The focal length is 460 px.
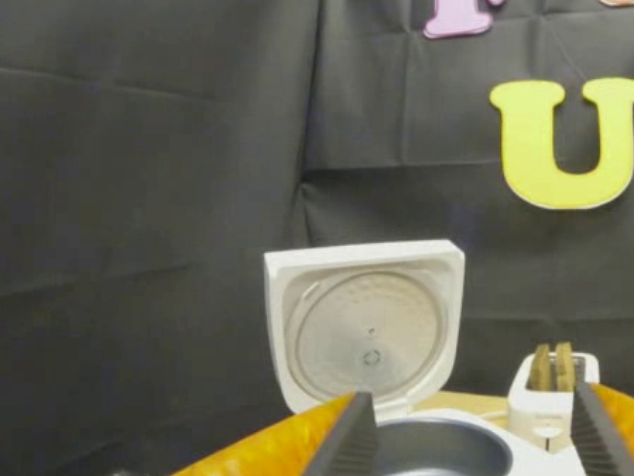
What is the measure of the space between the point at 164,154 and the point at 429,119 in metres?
0.662

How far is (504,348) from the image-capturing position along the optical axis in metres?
1.003

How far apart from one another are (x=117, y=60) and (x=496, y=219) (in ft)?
3.128

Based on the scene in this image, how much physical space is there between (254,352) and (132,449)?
456 mm

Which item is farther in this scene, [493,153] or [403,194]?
[403,194]

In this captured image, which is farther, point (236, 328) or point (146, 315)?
point (236, 328)

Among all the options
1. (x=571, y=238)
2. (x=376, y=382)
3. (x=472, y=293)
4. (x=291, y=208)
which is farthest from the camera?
(x=291, y=208)

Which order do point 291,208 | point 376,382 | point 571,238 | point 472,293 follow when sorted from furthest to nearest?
1. point 291,208
2. point 472,293
3. point 571,238
4. point 376,382

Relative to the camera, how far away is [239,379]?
1109 millimetres

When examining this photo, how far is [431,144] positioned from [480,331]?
54.7 centimetres

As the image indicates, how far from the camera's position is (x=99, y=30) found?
78.4 centimetres

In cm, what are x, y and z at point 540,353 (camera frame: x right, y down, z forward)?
(37.0, 24.0, 69.2)

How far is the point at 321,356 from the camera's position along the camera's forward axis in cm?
57.6

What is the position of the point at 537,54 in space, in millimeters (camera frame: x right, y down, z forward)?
(512, -512, 915)

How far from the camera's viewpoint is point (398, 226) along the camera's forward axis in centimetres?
113.9

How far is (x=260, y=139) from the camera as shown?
47.16 inches

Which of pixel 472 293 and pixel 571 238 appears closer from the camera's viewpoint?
pixel 571 238

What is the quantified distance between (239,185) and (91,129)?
1.432 ft

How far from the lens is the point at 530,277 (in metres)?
0.951

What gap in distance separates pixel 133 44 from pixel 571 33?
1.034 m

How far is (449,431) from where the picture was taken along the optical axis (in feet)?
1.941

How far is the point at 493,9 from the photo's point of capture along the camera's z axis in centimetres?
98.5

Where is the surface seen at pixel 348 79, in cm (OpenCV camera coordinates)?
(7.1, -52.3, 125.6)
